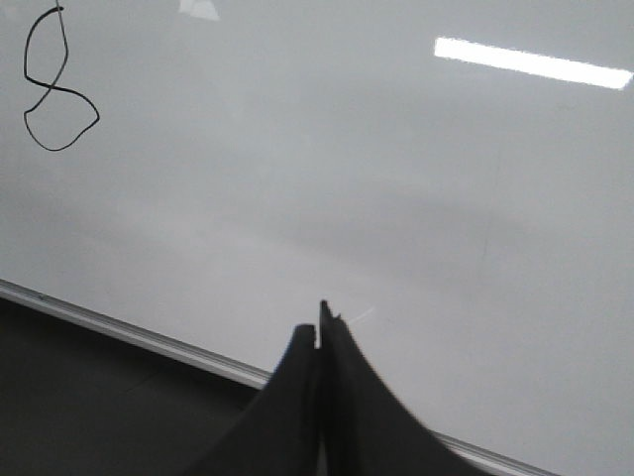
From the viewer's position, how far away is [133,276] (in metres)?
0.42

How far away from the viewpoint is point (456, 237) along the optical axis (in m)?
0.32

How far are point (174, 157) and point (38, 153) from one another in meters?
0.13

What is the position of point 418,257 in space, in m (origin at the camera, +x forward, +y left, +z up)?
(0.335, -0.072, -0.021)

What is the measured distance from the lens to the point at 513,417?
0.35m

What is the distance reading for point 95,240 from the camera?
16.44 inches

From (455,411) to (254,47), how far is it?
11.59 inches

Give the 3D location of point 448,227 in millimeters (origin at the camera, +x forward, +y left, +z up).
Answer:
(324, -89, -1)

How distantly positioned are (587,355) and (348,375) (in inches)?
11.52

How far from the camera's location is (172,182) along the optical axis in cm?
37.8

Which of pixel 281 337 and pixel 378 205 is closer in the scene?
pixel 378 205

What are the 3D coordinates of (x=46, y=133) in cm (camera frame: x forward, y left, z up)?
(40.0, 21.8, 7.6)

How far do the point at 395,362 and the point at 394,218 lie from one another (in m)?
0.11

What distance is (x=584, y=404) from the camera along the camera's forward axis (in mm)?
328

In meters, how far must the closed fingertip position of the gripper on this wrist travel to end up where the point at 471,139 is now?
0.23

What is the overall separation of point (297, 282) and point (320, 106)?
0.429 ft

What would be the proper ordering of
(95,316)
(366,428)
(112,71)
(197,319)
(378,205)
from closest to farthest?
(366,428) → (378,205) → (112,71) → (197,319) → (95,316)

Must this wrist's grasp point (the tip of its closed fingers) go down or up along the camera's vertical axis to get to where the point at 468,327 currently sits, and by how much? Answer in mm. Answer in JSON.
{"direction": "down", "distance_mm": 38}

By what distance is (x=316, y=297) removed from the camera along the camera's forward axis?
0.37m

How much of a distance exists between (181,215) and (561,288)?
275 millimetres

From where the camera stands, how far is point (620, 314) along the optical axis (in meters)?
0.31

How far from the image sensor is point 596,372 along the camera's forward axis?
31.9 centimetres

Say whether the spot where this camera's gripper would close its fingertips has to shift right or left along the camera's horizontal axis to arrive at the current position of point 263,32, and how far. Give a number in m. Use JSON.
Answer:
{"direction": "left", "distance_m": 0.037}

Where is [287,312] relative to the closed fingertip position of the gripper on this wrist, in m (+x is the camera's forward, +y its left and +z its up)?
(0.265, 0.023, -0.035)

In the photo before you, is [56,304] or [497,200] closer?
[497,200]

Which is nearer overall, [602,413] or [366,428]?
[366,428]

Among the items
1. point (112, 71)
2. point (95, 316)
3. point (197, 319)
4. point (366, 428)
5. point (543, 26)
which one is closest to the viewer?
point (366, 428)
